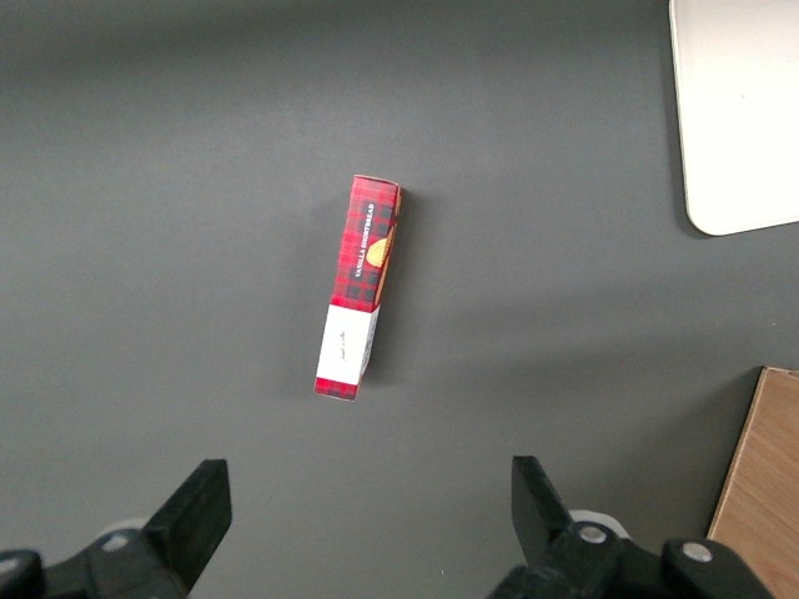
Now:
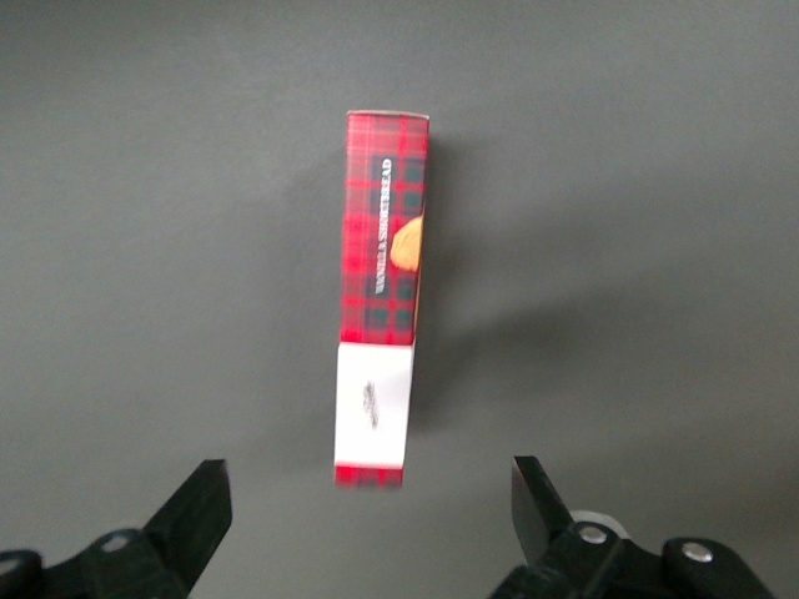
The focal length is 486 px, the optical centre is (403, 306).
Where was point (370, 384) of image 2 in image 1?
[343, 333]
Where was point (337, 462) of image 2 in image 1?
[318, 377]
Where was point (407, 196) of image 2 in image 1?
[380, 226]
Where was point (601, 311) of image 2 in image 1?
[505, 318]
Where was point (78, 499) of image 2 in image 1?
[137, 396]
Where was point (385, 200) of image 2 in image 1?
[367, 226]
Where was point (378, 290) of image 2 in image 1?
[357, 275]
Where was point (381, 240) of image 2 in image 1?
[362, 248]
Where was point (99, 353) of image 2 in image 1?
[172, 297]
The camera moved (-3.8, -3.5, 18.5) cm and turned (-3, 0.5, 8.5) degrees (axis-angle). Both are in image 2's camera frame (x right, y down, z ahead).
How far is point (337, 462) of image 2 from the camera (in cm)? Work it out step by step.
Same point in image 1: (318, 377)
Lens distortion: small
Without the rotation = (318, 377) rotated by (3, -0.5, -8.5) degrees = (324, 363)
Disparity in y = 363 − 462 = -99 px
Pixels from centre = 363 − 306 = 57 px
Depth = (focal length × move down − pixels from centre × move ahead) / disparity = (486 × (-3.5) − 57 × 18.5) / (-99) = (-1701 − 1054.5) / (-99) = -2755.5 / (-99) = 27.8 cm
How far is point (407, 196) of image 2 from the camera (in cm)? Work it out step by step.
Same point in image 1: (380, 226)
Lens distortion: small
Without the rotation = (380, 226) rotated by (3, -0.5, -8.5) degrees = (362, 204)
Disparity in x = 362 − 407 = -45 px
Pixels from centre = 362 − 403 = -41 px
Depth = (focal length × move right − pixels from centre × move ahead) / disparity = (486 × (-3.8) − (-41) × 18.5) / (-45) = (-1846.8 − (-758.5)) / (-45) = -1088.3 / (-45) = 24.2 cm
